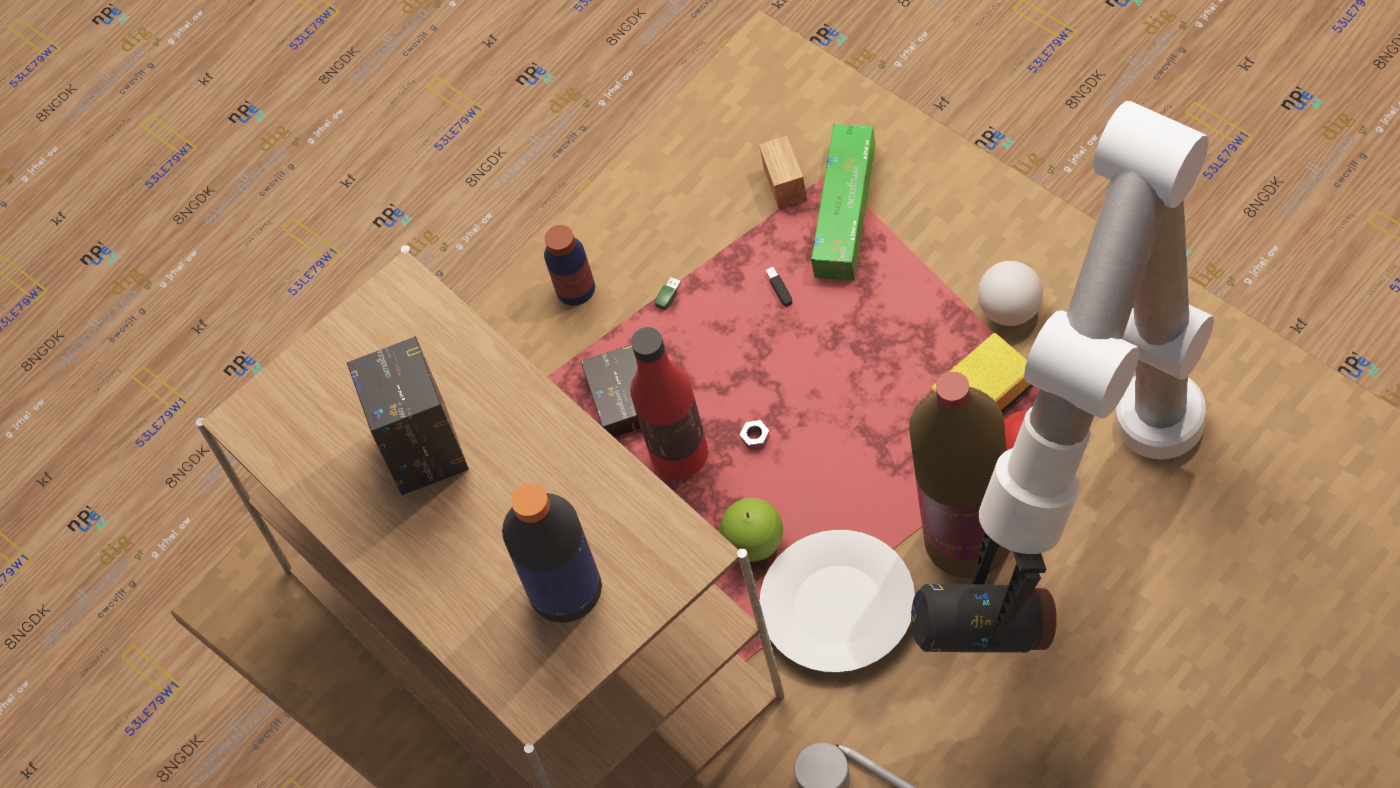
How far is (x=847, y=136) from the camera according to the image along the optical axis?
3.003 m

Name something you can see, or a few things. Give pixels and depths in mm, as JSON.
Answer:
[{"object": "nut", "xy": [754, 428], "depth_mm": 2881}, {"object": "jar", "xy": [976, 617], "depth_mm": 2547}]

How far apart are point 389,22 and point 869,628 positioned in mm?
1590

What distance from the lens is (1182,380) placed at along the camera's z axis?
8.929 ft

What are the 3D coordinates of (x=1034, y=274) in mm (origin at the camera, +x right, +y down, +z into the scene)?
(341, -122, 2875)

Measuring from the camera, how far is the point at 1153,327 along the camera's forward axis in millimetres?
2615

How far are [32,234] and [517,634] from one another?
1.710 meters

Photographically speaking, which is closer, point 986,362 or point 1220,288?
point 986,362

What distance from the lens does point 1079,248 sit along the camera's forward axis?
2945 mm

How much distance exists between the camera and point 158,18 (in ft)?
13.375

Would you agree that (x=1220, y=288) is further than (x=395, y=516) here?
Yes

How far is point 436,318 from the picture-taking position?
2623mm

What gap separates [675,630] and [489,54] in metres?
1.550

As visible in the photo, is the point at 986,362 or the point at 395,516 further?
the point at 986,362

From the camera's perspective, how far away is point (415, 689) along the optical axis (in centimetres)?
279.0

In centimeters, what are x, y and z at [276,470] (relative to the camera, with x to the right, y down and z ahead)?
(-38.5, 7.0, 256.6)

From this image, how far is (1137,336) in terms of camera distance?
265.5cm

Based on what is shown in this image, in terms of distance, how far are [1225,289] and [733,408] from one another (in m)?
0.984
